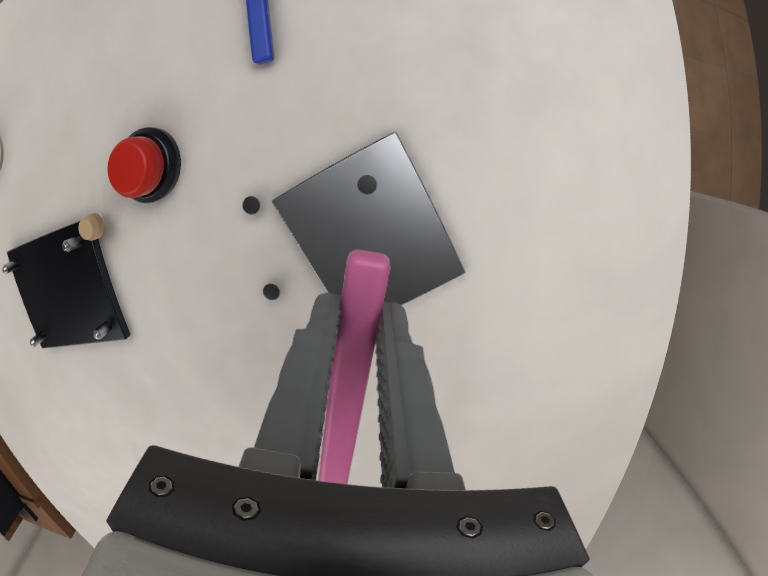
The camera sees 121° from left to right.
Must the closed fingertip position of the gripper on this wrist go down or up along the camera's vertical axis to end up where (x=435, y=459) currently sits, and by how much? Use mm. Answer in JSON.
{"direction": "down", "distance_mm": 28}

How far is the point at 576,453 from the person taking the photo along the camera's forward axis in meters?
0.44

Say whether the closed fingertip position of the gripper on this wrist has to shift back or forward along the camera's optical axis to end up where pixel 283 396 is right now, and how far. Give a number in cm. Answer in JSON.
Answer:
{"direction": "back", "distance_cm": 7.7}

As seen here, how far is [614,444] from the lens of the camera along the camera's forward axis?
0.44 m

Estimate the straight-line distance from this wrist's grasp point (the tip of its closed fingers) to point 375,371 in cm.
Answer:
21.3

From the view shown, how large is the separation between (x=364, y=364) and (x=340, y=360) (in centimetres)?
1.1

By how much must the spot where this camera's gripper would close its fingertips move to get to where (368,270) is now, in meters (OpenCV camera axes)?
(0.005, -0.019, -0.022)

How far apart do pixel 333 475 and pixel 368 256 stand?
13.0 centimetres

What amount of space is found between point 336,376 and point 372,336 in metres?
0.03

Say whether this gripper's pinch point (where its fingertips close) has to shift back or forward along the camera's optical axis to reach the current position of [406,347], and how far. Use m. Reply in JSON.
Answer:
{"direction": "back", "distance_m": 0.040}

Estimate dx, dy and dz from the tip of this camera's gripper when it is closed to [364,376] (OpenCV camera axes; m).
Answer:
(0.003, 0.029, -0.003)

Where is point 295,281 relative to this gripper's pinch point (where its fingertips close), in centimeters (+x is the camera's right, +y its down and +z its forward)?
(-7.0, -1.8, 16.1)

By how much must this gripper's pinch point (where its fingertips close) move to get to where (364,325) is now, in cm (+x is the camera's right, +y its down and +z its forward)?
(0.3, 0.4, -1.3)

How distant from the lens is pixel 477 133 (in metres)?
0.29

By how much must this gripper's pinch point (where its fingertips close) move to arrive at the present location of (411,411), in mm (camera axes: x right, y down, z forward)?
(19, 21, -73)

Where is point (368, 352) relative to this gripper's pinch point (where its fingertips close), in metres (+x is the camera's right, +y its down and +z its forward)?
(0.005, 0.017, -0.007)

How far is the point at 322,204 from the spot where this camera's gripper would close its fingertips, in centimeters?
15.8

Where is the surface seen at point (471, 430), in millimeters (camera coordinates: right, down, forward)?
(105, 171, 405)

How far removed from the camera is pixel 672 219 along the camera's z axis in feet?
1.04

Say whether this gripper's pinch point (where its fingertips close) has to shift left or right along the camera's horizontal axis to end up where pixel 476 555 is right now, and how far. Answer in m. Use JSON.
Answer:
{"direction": "right", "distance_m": 0.026}
